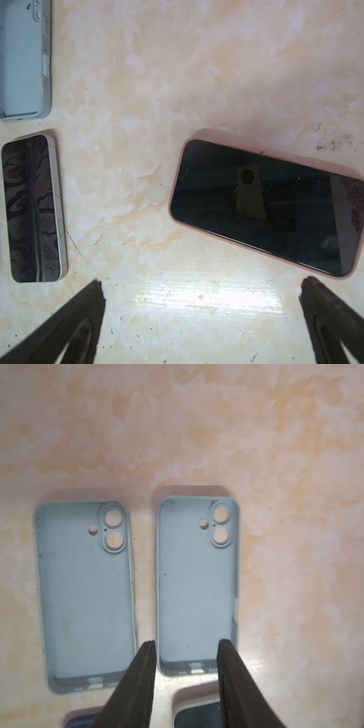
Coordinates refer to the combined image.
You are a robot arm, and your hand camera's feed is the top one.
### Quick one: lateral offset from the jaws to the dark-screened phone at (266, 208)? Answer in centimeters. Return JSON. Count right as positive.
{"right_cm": 5.3}

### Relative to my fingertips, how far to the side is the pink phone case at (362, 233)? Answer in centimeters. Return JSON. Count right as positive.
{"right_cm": 11.7}

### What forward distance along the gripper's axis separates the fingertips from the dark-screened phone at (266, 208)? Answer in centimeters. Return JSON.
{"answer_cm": 7.1}

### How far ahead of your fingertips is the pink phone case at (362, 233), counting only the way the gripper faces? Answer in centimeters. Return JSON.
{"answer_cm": 5.0}

